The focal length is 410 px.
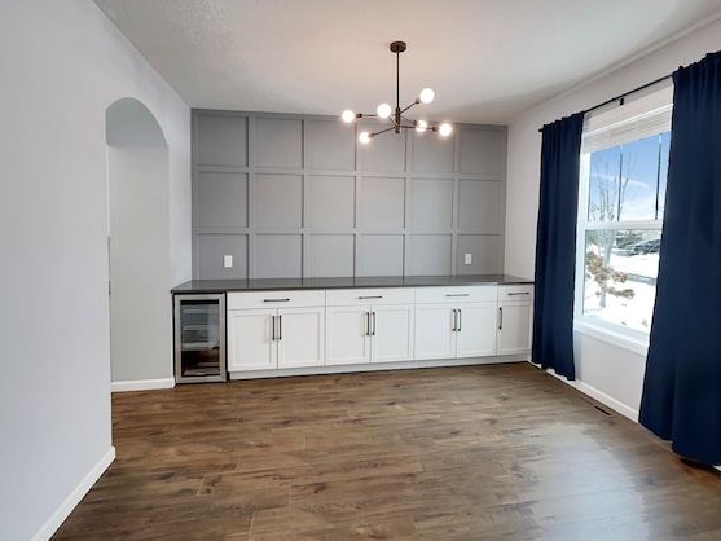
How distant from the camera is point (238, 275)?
172 inches

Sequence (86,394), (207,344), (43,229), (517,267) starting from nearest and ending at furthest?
1. (43,229)
2. (86,394)
3. (207,344)
4. (517,267)

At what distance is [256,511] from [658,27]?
357 centimetres

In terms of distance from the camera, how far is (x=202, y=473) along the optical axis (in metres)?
2.32

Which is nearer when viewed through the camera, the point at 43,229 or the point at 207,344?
the point at 43,229

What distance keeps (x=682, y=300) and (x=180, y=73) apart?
388 centimetres

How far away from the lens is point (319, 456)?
2.50m

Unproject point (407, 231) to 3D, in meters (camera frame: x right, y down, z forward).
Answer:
(0.53, -0.45, 4.67)

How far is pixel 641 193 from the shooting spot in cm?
310

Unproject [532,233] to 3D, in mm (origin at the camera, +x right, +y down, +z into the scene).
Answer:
(1813, -387, 4337)

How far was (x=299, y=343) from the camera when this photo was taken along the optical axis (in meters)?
3.87

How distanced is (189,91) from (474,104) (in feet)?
8.66

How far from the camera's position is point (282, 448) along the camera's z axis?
102 inches

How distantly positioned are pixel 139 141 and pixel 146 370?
77.2 inches

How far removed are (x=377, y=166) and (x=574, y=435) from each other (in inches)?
124

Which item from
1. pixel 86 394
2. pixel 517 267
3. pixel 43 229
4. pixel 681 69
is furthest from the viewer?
pixel 517 267

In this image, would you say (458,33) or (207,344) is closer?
(458,33)

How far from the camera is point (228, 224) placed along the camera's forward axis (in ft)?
14.1

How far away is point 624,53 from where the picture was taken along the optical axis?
2883 millimetres

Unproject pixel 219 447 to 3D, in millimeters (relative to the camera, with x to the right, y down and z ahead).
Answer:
(-907, 1136, 2607)

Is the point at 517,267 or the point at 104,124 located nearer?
the point at 104,124

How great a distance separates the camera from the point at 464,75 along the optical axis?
3270 mm

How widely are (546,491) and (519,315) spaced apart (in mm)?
2335
